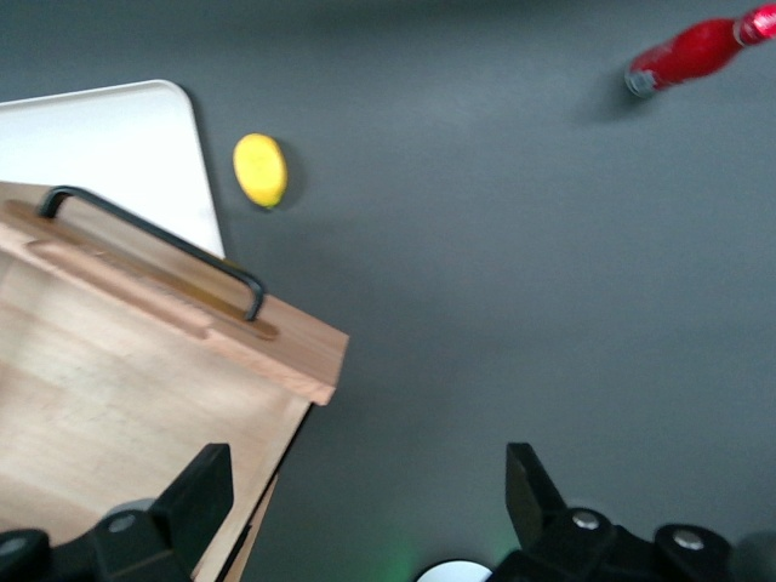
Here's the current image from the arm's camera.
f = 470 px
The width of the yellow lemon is 5.7cm.
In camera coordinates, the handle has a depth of 30.9cm.
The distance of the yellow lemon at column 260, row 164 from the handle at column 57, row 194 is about 24.9cm.
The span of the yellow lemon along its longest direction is 8.6cm.
